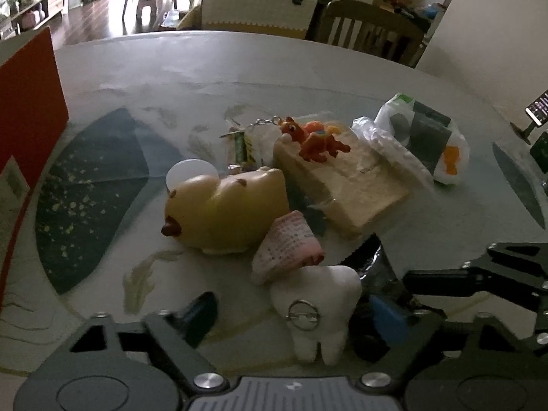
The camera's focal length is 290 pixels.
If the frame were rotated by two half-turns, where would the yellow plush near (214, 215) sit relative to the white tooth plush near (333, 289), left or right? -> Left.
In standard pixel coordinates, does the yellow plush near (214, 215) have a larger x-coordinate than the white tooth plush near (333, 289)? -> No.
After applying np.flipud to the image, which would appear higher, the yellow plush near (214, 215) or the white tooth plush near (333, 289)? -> The white tooth plush.
